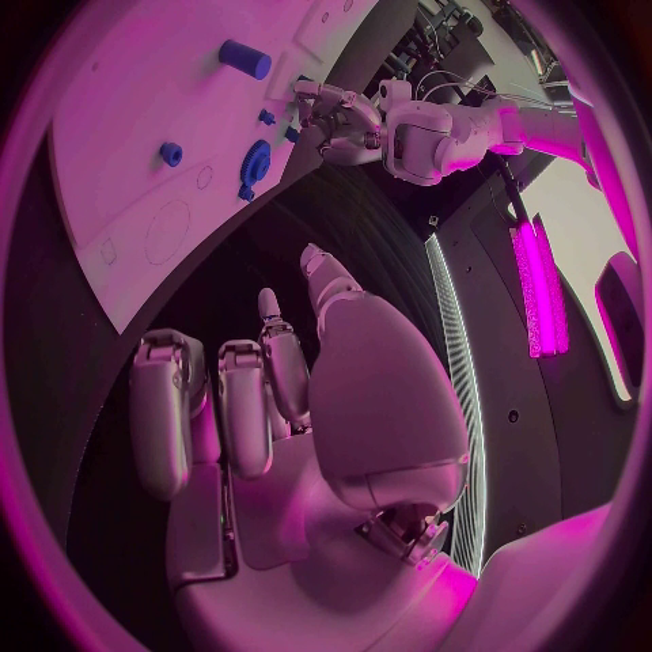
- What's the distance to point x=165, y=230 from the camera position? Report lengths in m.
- 0.140 m
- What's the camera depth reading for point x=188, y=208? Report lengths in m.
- 0.159 m
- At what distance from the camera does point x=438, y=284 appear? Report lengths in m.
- 1.808 m
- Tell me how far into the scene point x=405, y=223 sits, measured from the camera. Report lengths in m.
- 2.260 m
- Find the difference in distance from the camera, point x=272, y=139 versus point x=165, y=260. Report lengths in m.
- 0.067 m
